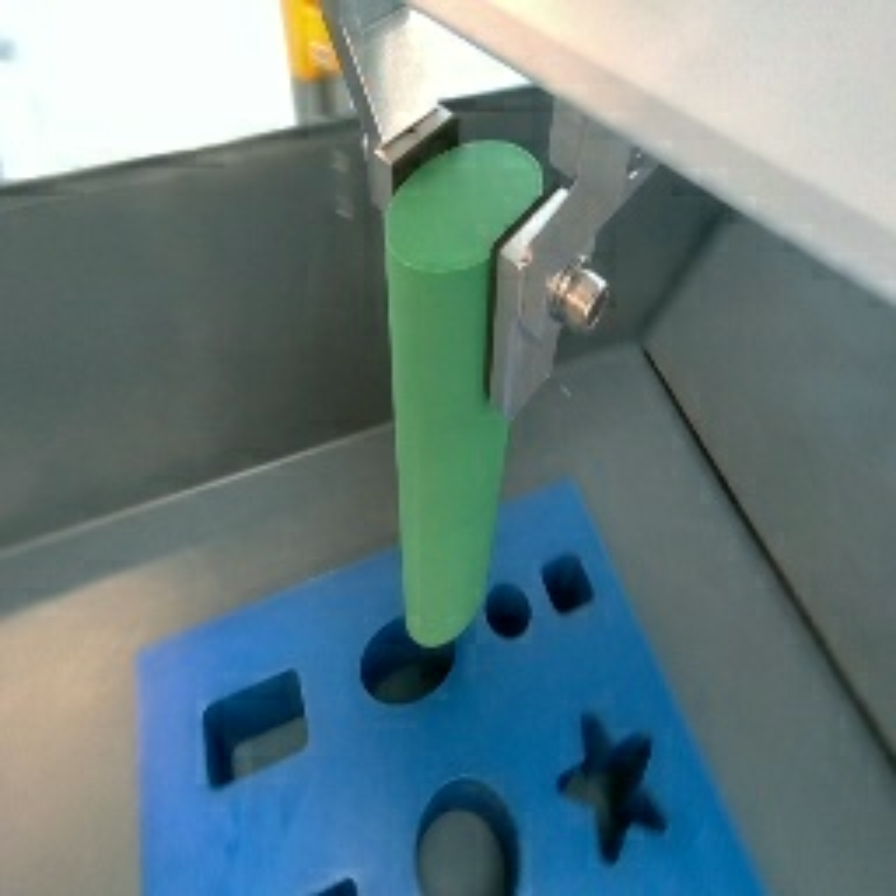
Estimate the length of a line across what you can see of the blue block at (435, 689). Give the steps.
Real size ~ 23.6 cm
Opposite edges: (141, 689), (666, 689)
Apparent size = 666 - 141 = 525 px
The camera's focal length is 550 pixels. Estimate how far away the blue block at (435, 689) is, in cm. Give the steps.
Distance = focal length * real size / apparent size = 550 * 23.6 / 525 = 24.7 cm
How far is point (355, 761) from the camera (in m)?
0.230
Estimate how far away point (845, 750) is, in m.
0.288
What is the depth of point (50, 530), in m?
0.328
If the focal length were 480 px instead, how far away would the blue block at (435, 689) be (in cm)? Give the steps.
Distance = focal length * real size / apparent size = 480 * 23.6 / 525 = 21.6 cm
